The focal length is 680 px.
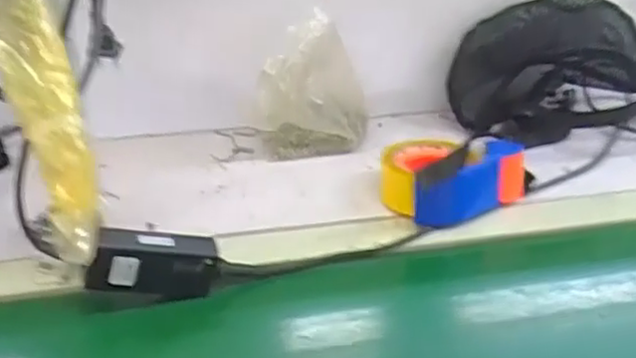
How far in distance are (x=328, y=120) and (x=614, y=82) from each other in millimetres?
399

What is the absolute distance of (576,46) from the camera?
0.90 metres

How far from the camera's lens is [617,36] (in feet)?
2.89

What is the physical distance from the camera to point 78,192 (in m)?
0.18

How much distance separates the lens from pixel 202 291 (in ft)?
2.09

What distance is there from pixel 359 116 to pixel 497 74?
0.664 feet

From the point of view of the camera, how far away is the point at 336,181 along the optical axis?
806 millimetres

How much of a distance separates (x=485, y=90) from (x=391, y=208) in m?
0.27

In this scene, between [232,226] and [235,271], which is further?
[232,226]

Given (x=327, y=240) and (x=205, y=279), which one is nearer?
(x=205, y=279)

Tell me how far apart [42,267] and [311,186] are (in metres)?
0.30

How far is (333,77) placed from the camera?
2.715 ft

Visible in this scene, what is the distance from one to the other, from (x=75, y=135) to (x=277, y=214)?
1.894 ft

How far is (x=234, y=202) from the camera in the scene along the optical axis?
30.37 inches

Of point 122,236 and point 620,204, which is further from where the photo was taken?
point 620,204

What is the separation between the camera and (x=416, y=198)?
0.71m

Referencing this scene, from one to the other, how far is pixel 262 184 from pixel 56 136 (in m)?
0.63

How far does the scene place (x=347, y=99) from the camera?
0.85 meters

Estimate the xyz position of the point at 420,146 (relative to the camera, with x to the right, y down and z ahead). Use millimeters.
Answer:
(118, -38, 786)

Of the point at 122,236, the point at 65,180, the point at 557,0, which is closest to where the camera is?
the point at 65,180

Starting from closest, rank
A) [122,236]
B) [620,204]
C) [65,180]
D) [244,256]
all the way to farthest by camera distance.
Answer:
[65,180] < [122,236] < [244,256] < [620,204]

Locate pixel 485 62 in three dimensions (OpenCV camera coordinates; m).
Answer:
(0.223, -0.155, 0.913)

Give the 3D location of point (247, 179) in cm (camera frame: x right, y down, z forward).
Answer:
(-8.5, 0.1, 81.6)
